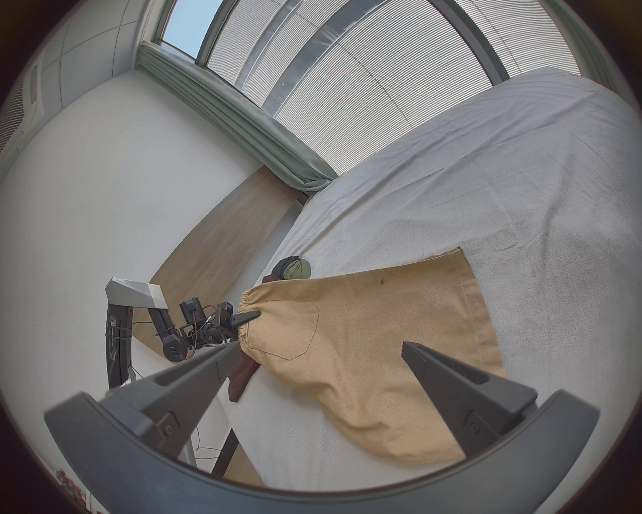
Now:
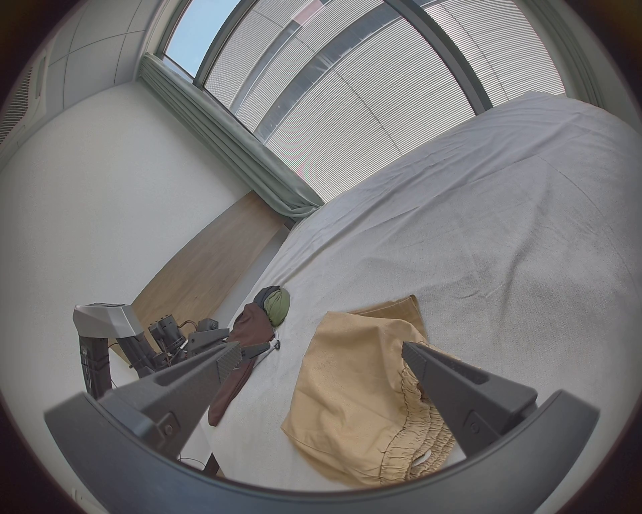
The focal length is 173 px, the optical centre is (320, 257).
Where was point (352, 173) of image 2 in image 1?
[366, 143]
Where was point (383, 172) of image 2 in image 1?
[400, 140]
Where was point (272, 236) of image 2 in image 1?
[285, 211]
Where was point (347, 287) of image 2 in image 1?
[374, 249]
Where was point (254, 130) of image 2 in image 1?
[260, 106]
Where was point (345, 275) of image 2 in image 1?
[371, 238]
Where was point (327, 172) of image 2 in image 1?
[340, 144]
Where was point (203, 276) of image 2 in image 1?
[218, 253]
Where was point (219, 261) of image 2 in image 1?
[233, 237]
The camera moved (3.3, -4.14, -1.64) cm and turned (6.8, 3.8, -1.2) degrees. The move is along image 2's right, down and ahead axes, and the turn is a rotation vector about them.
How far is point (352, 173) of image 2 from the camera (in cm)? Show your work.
Match in image 1: (366, 143)
Lens distortion: too large to triangulate
Estimated depth ≈ 116.9 cm
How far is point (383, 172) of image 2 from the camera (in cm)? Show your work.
Match in image 1: (400, 140)
Lens distortion: too large to triangulate
Estimated depth ≈ 91.1 cm
